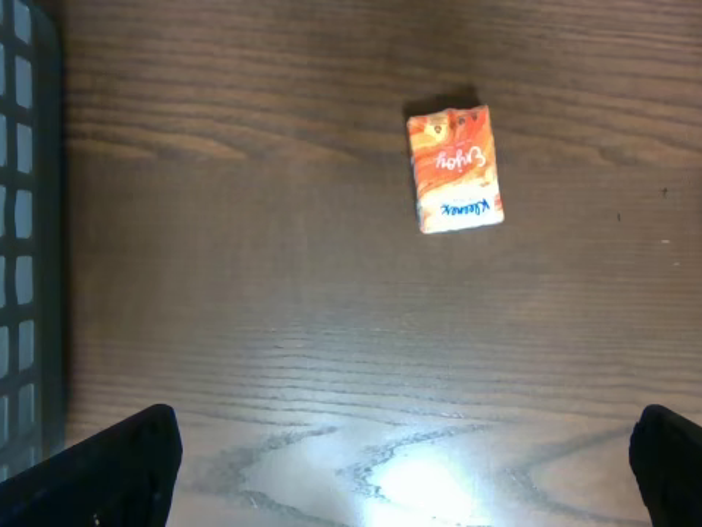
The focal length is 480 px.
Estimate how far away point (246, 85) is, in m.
0.317
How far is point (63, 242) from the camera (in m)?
0.313
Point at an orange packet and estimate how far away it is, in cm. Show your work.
Location: (451, 133)
Edges: (446, 110), (462, 227)
Size in the image = √((462 − 446)² + (227 − 110)²) = 118 px
Physical size ≈ 7.5 cm
Depth = focal length × physical size ÷ size in the image = 480 × 7.5 ÷ 118 = 30.5 cm
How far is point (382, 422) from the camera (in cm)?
32.7
